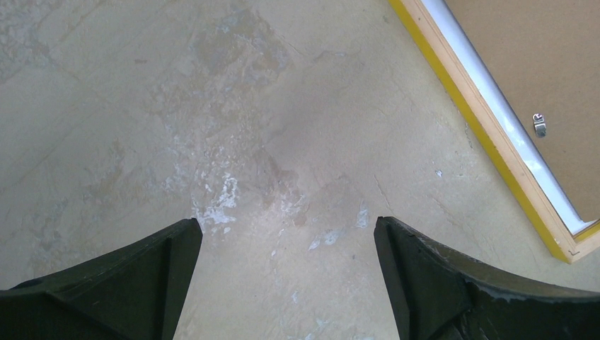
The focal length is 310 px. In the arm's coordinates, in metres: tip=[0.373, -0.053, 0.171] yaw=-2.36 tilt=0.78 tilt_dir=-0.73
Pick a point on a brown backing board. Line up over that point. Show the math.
Brown backing board: pixel (534, 37)
Where the gripper would land: (304, 189)
Offset right in the picture ≈ 0.217 m
Offset up in the picture ≈ 0.146 m
Picture right, in the arm's axes = (cos(yaw), sin(yaw)) = (cos(-2.36), sin(-2.36)) = (-0.710, -0.704)
Picture up, in the arm's axes = (-sin(yaw), cos(yaw)) = (0.704, -0.710)
Move = offset right × picture right + offset up × picture up = 0.217 × (-0.710, -0.704) + 0.146 × (0.704, -0.710) = (-0.051, -0.256) m
New position = tip + move = (0.373, -0.053) + (-0.051, -0.256) = (0.322, -0.309) m
Distance to move = √((-0.051)² + (-0.256)²) = 0.261 m
Lined up already (within 0.02 m)? 0.261 ≥ 0.02, so no
